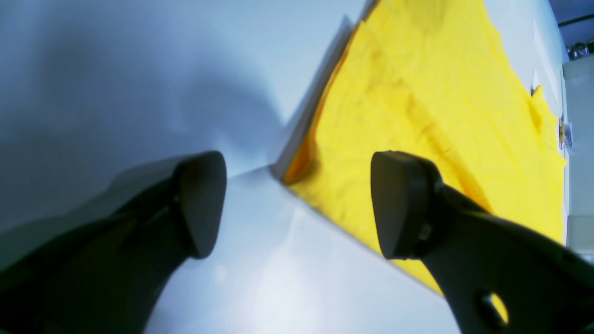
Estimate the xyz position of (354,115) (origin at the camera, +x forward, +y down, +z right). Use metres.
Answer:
(0.180, -0.039, 0.038)

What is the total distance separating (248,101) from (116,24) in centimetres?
6.3

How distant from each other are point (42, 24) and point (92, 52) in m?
0.017

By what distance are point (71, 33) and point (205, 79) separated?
5.1cm

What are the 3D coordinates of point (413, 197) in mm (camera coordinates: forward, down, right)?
(76, 8, 33)

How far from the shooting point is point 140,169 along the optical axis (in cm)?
10.7

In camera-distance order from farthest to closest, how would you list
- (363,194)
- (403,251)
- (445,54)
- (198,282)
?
1. (445,54)
2. (363,194)
3. (198,282)
4. (403,251)

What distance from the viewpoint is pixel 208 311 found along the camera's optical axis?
0.115m

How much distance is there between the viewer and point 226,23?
0.136 m

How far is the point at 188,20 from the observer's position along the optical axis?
12.5 centimetres

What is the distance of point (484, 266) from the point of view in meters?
0.062

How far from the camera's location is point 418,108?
0.228m

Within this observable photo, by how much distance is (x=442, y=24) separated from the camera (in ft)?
0.888

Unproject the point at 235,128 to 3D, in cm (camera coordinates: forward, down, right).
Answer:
(13.2, -2.1, -3.5)

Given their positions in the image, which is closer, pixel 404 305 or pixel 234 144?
pixel 234 144

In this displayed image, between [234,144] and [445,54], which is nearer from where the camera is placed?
[234,144]

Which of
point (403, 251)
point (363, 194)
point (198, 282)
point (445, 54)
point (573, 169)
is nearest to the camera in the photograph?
point (403, 251)

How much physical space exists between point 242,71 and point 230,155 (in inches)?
1.87

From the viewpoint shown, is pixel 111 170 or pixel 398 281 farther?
pixel 398 281

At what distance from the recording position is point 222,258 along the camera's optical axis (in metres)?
0.121

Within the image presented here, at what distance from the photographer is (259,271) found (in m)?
0.131

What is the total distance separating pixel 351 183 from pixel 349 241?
3.8 centimetres
